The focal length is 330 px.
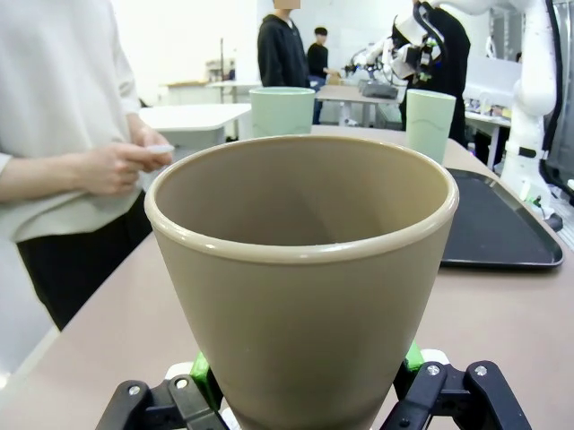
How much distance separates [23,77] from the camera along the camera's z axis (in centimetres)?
34.1

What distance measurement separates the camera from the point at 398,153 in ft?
0.327

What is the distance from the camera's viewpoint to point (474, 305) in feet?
0.893

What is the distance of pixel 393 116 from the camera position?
7.478ft

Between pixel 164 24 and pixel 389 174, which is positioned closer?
pixel 389 174

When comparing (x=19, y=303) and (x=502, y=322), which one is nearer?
(x=502, y=322)

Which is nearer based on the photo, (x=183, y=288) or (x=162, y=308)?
(x=183, y=288)

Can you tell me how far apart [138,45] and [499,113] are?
4.608 m

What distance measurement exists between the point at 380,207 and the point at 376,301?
0.056 meters

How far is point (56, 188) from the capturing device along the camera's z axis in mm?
401

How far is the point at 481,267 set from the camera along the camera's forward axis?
0.320m

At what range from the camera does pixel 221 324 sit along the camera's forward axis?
0.227ft

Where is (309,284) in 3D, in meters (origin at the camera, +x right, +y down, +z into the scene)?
(0.004, 0.011, 0.057)

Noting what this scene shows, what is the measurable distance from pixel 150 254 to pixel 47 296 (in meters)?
0.339

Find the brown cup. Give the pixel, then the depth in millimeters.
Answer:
[305,268], 55 millimeters

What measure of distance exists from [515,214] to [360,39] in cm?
466.5

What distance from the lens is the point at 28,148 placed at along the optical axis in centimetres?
38.2

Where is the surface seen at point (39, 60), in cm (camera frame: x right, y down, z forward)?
(-37.2, -24.3, 35.1)
